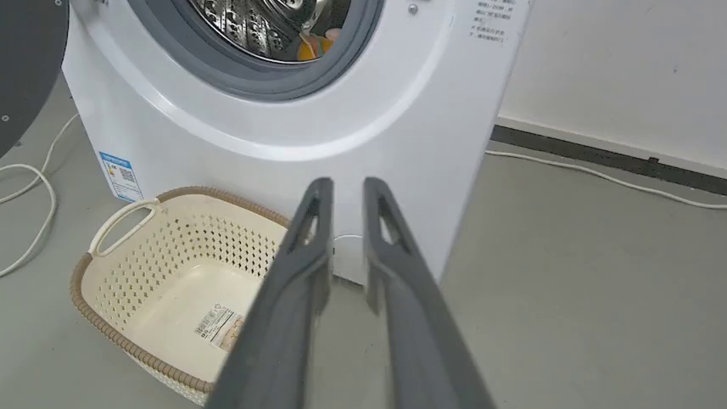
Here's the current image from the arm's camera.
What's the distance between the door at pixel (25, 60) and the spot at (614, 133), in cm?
106.6 centimeters.
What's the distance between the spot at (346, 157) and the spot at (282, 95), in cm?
11.1 centimeters.
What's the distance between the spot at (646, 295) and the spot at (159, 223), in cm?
81.4 centimeters.
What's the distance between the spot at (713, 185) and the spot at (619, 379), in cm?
57.0 centimeters.
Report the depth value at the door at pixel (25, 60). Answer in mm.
441 millimeters.
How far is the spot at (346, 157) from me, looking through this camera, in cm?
50.6 centimeters.
